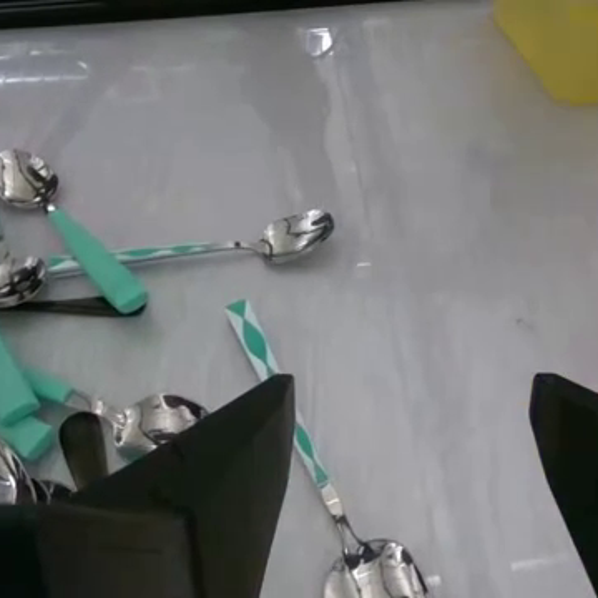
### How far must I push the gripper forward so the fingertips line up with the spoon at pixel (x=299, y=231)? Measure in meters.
0.23 m

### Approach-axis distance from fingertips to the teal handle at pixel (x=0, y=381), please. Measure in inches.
5 in

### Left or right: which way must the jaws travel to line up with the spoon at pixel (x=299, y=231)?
Left

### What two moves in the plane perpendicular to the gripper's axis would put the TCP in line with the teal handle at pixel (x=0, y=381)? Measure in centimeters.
Left by 19 cm, then down by 7 cm

